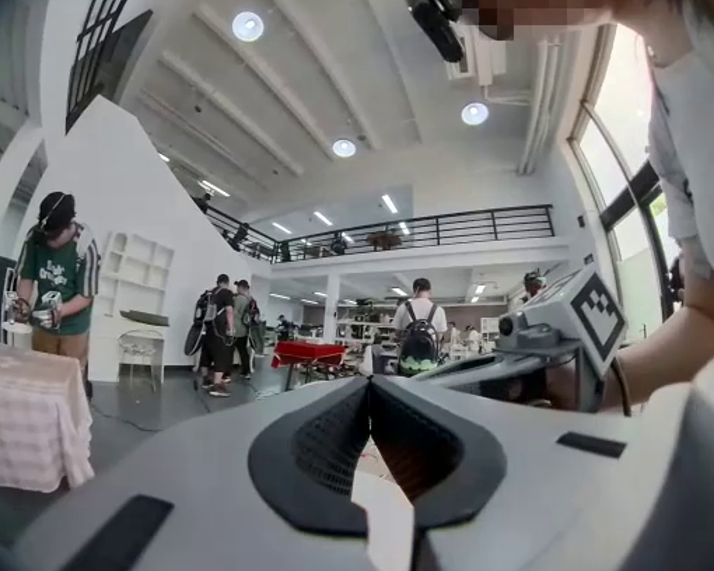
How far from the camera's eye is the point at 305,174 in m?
5.570

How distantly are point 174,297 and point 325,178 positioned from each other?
4.506 m

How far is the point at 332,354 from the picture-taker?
3.055m

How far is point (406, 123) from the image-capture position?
4.182m

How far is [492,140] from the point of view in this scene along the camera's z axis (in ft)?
12.990

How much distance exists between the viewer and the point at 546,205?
11.852ft

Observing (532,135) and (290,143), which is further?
(290,143)

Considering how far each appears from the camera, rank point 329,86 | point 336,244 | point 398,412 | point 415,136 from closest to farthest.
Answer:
point 398,412 < point 329,86 < point 415,136 < point 336,244

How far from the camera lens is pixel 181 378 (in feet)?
8.388

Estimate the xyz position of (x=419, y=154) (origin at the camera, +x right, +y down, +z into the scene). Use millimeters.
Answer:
(1538, -3295, 4631)

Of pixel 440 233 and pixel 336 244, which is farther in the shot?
pixel 336 244

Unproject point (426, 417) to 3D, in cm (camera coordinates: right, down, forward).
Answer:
(2.5, 4.8, 6.8)

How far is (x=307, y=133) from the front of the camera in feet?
14.696

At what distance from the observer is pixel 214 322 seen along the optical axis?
2.559 metres

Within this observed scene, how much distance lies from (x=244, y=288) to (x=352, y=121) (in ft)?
14.633

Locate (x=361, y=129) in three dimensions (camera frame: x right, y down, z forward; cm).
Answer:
(8.1, -374.4, 434.9)

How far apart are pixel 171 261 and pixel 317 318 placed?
13.895ft

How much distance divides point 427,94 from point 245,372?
6490 millimetres

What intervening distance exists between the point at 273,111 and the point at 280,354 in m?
5.158

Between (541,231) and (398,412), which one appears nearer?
(398,412)

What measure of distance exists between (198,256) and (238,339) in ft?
5.293

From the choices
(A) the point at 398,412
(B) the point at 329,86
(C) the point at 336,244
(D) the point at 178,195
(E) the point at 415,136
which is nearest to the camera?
(A) the point at 398,412

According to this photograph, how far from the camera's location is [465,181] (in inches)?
167.95
